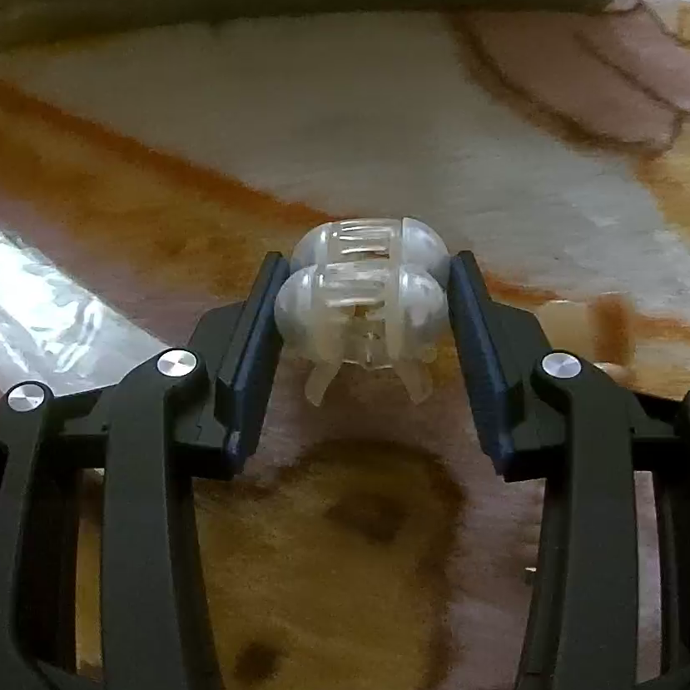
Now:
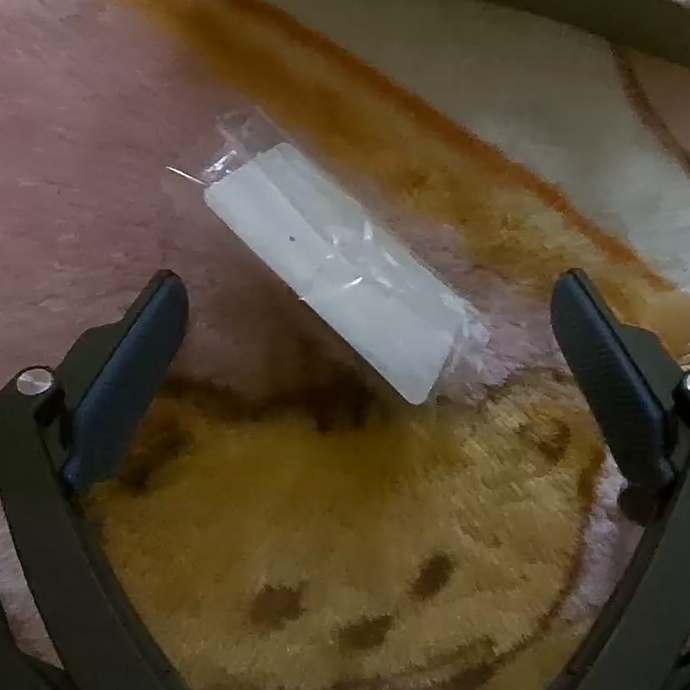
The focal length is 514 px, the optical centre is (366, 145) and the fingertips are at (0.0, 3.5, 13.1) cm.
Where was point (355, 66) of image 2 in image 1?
[114, 140]
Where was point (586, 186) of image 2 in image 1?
[406, 203]
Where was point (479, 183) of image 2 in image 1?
[248, 237]
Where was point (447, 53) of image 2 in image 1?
[217, 94]
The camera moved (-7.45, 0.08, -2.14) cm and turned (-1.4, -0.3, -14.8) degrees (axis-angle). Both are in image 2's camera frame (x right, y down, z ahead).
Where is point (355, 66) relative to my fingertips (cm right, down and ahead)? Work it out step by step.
In image 1: (114, 140)
Lens distortion: too large to triangulate
Depth: about 17.5 cm
Right of the camera = (x - centre x) * depth / focal length = (355 - 366) * 17.5 / 514 = -0.4 cm
Down from the camera = (y - centre y) * depth / focal length = (66 - 145) * 17.5 / 514 = -2.7 cm
From the fingertips = (right, down, depth) - fingertips = (-0.4, -2.7, 17.5) - (0.0, 3.5, 13.1) = (-0.4, -6.2, 4.4) cm
If I closed now, would that point be between the fingertips? no
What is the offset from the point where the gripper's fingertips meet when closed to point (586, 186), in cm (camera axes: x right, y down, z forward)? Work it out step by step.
In image 1: (406, 203)
Lens distortion: too large to triangulate
Depth: about 17.9 cm
Right of the camera: about 8.2 cm
Down from the camera: about 1.5 cm
From the fingertips = (right, down, depth) - fingertips = (8.2, 1.5, 17.9) - (0.0, 3.5, 13.1) = (8.2, -2.0, 4.8) cm
If I closed now, would that point be between the fingertips? no
